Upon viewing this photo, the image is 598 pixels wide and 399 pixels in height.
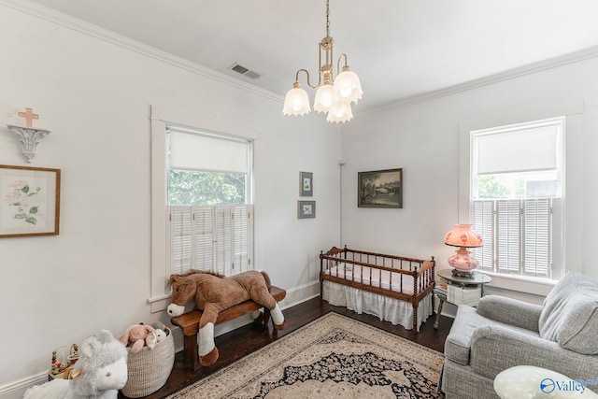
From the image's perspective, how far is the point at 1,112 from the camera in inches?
68.3

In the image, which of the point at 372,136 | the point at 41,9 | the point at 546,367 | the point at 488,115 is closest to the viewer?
the point at 546,367

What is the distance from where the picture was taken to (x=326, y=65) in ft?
5.07

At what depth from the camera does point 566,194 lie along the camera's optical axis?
2490 millimetres

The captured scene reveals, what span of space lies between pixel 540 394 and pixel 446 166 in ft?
8.52

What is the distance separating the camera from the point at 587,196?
7.91 feet

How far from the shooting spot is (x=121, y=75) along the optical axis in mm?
2189

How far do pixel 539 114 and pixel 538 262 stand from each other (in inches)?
59.2

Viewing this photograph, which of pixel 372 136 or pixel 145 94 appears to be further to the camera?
pixel 372 136

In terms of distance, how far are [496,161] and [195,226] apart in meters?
3.39

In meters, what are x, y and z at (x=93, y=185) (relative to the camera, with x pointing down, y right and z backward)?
(-0.11, -1.65, -2.07)

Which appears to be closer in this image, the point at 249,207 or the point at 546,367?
the point at 546,367

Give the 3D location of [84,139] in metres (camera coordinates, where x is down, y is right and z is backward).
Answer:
(-0.47, -1.69, -2.03)

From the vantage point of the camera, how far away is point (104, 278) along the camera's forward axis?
2.11 m

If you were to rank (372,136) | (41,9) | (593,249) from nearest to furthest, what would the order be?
(41,9)
(593,249)
(372,136)

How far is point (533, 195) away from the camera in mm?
2711

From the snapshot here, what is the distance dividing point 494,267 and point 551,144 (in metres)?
1.41

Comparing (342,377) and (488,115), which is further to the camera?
(488,115)

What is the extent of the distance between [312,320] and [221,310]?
1206 mm

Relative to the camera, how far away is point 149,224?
234cm

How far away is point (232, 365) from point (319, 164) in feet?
9.08

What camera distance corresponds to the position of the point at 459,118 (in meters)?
3.12

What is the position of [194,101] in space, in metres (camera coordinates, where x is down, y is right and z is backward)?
(-1.00, -1.06, -2.62)
